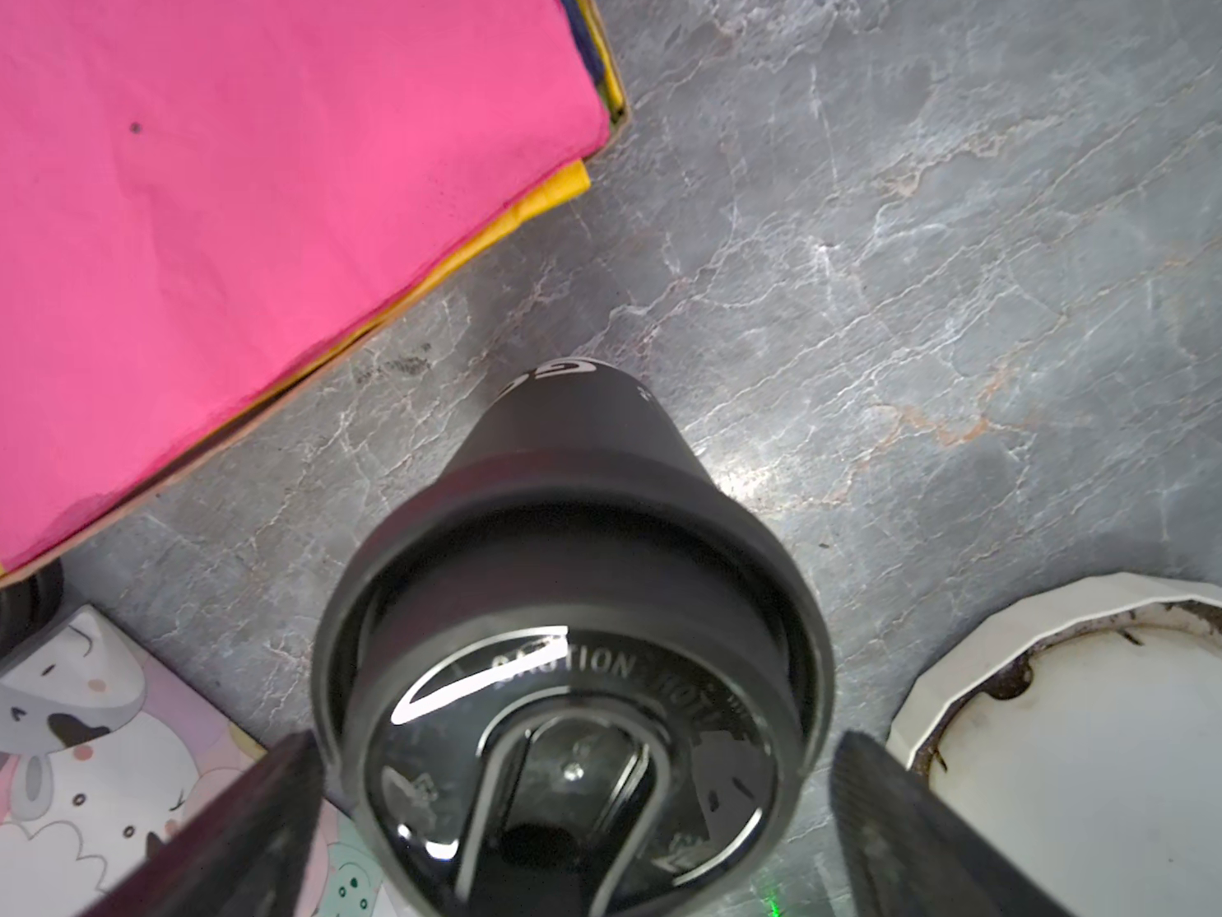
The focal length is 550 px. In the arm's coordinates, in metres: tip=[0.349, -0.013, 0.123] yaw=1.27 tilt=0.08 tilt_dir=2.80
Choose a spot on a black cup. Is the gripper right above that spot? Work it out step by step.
Black cup: pixel (574, 681)
Spot straight below the gripper: (574, 769)
Error right in the image ≈ 0.000 m
Error up in the image ≈ 0.028 m
Image right, in the arm's axes = (cos(yaw), sin(yaw)) = (cos(1.27), sin(1.27)) = (0.296, 0.955)
Image up, in the arm's axes = (-sin(yaw), cos(yaw)) = (-0.955, 0.296)
Move = error right × image right + error up × image up = 0.000 × (0.296, 0.955) + 0.028 × (-0.955, 0.296) = (-0.027, 0.008) m
Target = tip + move = (0.349, -0.013) + (-0.027, 0.008) = (0.322, -0.005) m
Distance to move = √((-0.027)² + 0.008²) = 0.028 m
Lined up (within 0.02 m)? 0.028 ≥ 0.02, so no
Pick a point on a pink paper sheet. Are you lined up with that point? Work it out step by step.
Pink paper sheet: pixel (113, 183)
Spot straight below the gripper: (574, 769)
Error right in the image ≈ -0.100 m
Error up in the image ≈ 0.088 m
Image right, in the arm's axes = (cos(yaw), sin(yaw)) = (cos(1.27), sin(1.27)) = (0.296, 0.955)
Image up, in the arm's axes = (-sin(yaw), cos(yaw)) = (-0.955, 0.296)
Move = error right × image right + error up × image up = -0.100 × (0.296, 0.955) + 0.088 × (-0.955, 0.296) = (-0.114, -0.069) m
Target = tip + move = (0.349, -0.013) + (-0.114, -0.069) = (0.235, -0.082) m
Distance to move = √((-0.114)² + (-0.069)²) = 0.133 m
Lined up (within 0.02 m)? 0.133 ≥ 0.02, so no
